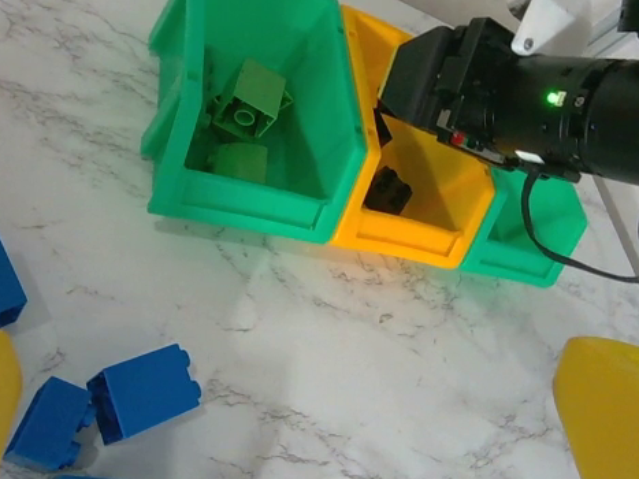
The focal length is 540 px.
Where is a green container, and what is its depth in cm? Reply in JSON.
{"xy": [233, 13], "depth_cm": 38.4}
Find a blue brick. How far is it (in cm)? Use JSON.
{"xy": [148, 389], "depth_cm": 24.4}
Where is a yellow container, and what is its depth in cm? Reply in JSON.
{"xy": [434, 231], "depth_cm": 38.5}
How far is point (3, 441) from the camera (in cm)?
9.0
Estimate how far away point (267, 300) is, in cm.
33.9
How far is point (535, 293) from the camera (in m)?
0.50
